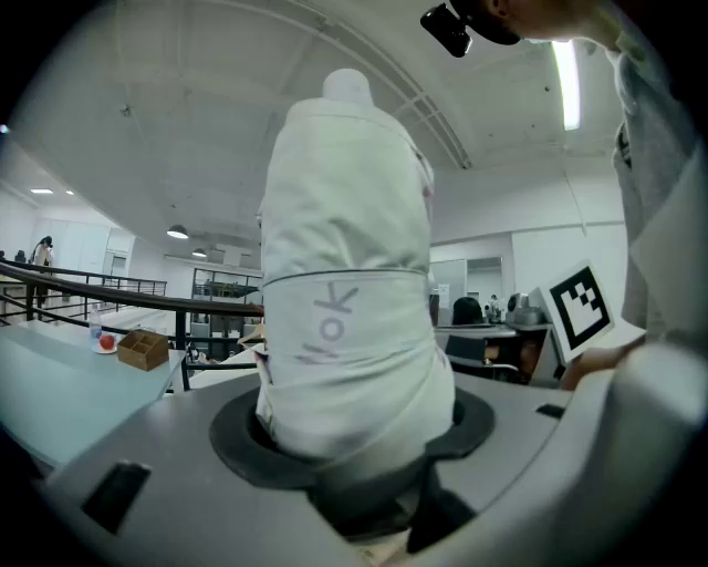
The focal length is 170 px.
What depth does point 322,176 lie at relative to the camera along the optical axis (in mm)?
64

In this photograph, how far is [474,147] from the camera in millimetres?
1843

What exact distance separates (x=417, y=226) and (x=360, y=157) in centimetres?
4.1

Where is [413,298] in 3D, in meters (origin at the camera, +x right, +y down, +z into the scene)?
(0.026, 0.007, 0.072)

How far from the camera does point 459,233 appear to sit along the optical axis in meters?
2.59

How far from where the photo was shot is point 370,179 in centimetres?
6.5

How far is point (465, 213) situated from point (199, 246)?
7275 millimetres

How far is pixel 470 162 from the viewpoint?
6.986 feet

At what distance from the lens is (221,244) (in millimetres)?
4789

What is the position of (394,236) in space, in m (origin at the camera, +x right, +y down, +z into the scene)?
(0.017, -0.020, 0.069)

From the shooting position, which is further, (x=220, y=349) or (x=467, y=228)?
(x=220, y=349)

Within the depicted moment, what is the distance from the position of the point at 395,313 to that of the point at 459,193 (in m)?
3.51

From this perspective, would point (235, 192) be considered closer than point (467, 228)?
No

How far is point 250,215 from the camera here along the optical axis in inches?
163.32

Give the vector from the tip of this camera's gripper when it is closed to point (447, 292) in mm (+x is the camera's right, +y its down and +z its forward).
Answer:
(2559, 207, 4147)

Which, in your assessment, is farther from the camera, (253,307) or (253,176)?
(253,176)

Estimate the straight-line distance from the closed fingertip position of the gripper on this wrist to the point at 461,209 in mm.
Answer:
3358

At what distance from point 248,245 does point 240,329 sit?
3.73 meters

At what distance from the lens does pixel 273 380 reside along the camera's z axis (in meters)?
0.07

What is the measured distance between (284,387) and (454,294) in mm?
4919

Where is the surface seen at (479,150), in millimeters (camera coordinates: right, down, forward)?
(1986, -2119, 1853)

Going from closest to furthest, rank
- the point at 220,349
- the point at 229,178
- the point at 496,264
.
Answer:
the point at 229,178, the point at 496,264, the point at 220,349

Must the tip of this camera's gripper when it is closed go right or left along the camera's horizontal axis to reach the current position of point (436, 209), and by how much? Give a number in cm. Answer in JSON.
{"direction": "right", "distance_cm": 155.5}

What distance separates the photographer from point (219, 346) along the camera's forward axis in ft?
18.75

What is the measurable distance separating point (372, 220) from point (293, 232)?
1.29 inches

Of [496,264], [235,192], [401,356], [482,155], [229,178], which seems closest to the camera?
[401,356]

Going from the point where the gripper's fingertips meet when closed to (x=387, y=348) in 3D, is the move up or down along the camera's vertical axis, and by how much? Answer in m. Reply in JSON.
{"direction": "up", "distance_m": 0.028}
